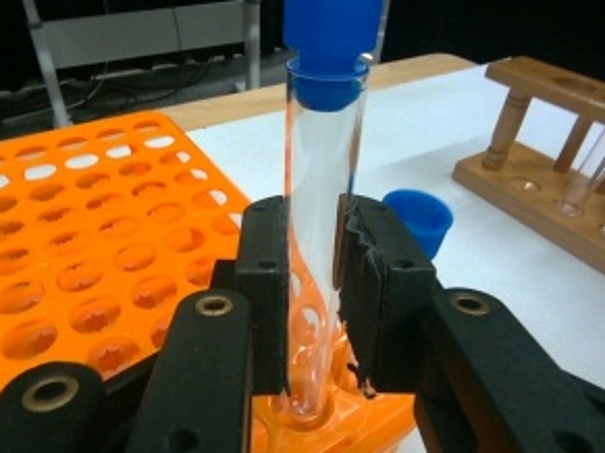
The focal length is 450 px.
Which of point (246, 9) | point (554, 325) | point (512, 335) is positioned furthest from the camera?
point (246, 9)

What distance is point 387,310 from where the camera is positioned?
0.075 m

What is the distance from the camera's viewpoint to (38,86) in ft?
6.160

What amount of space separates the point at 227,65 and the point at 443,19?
1.171 m

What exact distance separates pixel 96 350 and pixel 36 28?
4.997ft

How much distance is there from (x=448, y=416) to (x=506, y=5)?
129.9cm

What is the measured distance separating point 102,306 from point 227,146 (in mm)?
213

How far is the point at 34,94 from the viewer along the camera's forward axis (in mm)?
1834

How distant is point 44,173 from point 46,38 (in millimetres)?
1433

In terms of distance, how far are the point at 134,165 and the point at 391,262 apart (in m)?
0.203

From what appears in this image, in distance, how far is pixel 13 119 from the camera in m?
1.658

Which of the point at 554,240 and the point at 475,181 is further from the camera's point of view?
the point at 475,181

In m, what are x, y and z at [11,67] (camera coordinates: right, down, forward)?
(-1.206, -0.659, 1.773)

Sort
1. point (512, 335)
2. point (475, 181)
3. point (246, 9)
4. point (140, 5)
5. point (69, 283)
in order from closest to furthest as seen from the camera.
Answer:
point (512, 335)
point (69, 283)
point (475, 181)
point (246, 9)
point (140, 5)

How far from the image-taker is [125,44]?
4.971 feet

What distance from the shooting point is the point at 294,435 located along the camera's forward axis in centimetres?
13.2

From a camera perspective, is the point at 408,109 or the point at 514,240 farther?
the point at 408,109

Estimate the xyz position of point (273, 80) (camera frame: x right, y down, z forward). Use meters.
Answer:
(-0.136, -0.670, 2.051)

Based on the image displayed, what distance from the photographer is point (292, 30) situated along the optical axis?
6.0cm

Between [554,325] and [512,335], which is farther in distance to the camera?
[554,325]

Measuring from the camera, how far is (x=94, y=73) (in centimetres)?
189.7

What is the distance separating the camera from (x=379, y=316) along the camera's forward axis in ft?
0.249

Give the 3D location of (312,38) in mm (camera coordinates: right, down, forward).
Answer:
(1, -25, 59)
